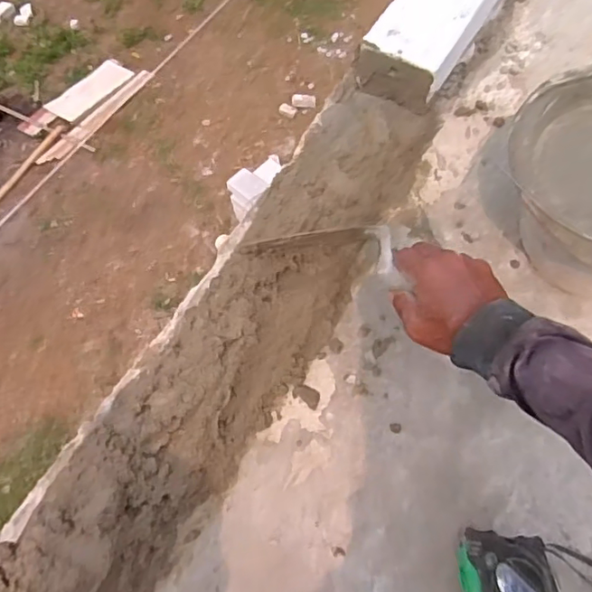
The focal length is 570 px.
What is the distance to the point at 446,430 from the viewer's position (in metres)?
0.58

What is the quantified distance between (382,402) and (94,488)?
0.28 m

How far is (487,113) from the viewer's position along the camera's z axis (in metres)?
0.75

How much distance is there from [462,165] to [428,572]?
464mm

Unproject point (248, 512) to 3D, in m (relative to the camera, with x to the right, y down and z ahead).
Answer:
(-0.045, 0.205, 0.564)

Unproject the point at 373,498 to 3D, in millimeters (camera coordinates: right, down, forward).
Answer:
(76, 194, 568)

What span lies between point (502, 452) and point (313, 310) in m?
0.24

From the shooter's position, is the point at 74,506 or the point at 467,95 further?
the point at 467,95

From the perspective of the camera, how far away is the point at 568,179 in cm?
56.1

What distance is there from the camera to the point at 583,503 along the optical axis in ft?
1.81

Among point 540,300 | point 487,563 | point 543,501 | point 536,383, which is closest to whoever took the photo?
point 536,383

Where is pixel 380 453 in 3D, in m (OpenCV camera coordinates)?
(0.085, 0.155, 0.580)

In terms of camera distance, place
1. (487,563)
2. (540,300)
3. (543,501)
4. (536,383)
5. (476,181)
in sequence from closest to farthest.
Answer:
1. (536,383)
2. (487,563)
3. (543,501)
4. (540,300)
5. (476,181)

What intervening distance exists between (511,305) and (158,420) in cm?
33.1

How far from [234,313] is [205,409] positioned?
0.321ft

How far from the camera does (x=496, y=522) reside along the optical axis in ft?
1.85

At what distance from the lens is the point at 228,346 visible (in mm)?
566

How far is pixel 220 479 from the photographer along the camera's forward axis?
22.34 inches

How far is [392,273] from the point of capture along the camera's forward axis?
528mm

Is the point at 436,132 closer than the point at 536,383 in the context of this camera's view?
No

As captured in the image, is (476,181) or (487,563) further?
(476,181)

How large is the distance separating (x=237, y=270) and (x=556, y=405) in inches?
13.07

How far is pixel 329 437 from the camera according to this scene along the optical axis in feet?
1.93
